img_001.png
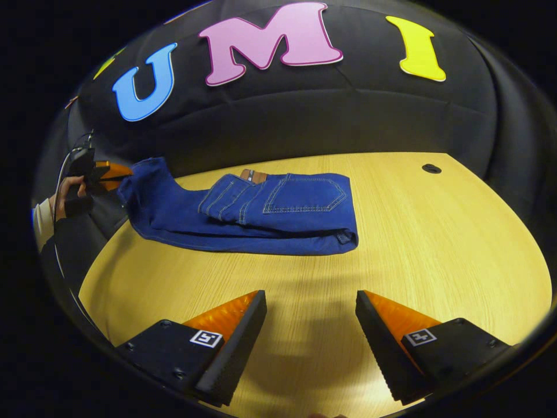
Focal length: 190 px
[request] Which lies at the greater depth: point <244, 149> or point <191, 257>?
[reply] Looks like point <244, 149>.
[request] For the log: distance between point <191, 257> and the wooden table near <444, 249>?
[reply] roughly 41.9 cm
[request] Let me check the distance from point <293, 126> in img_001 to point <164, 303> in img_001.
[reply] About 56.2 cm apart.
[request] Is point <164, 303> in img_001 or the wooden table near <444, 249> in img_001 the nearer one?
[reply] I'd say the wooden table near <444, 249> in img_001.
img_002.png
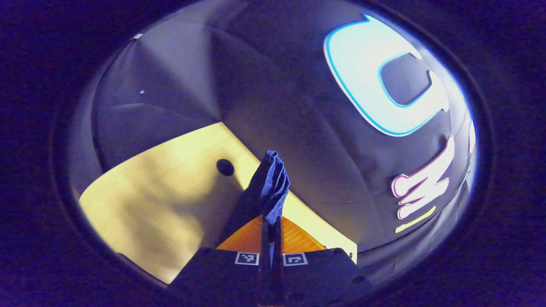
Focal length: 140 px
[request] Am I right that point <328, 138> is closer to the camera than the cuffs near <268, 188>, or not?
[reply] nope
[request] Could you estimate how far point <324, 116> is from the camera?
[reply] It's about 27.1 cm away.
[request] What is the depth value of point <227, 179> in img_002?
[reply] Approximately 36.6 cm.
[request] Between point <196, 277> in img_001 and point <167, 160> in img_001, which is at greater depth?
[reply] My answer is point <167, 160> in img_001.
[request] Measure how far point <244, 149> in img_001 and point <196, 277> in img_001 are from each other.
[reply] I get 46.1 cm.
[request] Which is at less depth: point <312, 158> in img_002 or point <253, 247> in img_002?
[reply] Point <253, 247> in img_002 is nearer.
